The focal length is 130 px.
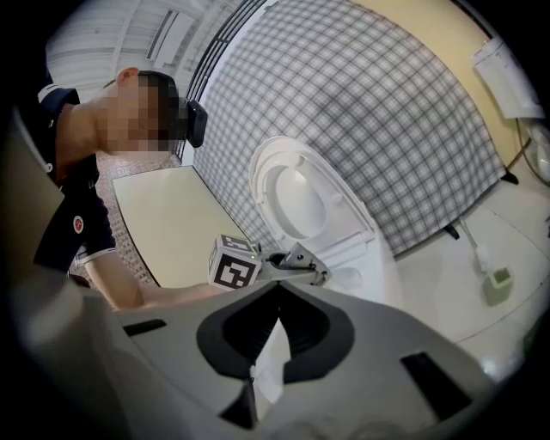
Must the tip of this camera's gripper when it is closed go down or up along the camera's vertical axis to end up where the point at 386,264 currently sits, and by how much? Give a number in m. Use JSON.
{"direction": "down", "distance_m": 0.069}

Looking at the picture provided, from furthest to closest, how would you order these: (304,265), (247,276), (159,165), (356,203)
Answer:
(159,165) → (356,203) → (304,265) → (247,276)

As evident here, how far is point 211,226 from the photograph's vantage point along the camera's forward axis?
1.121 metres

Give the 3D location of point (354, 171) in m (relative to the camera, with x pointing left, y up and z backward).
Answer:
(-0.369, 0.230, -0.537)

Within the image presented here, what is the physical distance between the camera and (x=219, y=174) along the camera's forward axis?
42.66 inches

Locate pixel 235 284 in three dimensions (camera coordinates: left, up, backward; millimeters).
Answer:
(60, -95, -175)

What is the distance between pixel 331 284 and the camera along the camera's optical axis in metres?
0.436

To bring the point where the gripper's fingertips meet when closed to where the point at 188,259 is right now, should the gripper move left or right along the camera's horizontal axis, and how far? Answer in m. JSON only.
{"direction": "left", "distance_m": 0.657}

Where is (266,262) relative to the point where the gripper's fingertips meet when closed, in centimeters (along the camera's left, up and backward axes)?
(1.0, -2.6, -13.0)

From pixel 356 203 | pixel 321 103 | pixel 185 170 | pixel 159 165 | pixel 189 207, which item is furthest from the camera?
pixel 159 165

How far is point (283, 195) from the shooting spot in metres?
0.560

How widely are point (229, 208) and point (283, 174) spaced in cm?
88.2

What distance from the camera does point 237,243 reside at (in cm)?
21.0

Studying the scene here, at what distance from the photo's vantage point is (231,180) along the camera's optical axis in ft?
3.325

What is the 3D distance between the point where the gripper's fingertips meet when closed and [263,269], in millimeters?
116

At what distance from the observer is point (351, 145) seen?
0.492 metres

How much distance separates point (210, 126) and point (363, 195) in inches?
47.34

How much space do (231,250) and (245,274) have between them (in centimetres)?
4.0

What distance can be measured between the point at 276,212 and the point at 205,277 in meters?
0.774

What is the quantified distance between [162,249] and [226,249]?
0.984 m

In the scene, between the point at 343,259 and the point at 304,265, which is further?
the point at 343,259

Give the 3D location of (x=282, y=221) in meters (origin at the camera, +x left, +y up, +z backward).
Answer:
(-0.027, -0.004, -0.567)

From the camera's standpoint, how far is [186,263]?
83.2 cm

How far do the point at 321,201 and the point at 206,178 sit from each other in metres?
1.259

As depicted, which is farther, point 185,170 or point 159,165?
point 159,165

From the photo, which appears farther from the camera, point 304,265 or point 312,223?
point 312,223

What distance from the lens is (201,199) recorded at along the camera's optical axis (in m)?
1.182
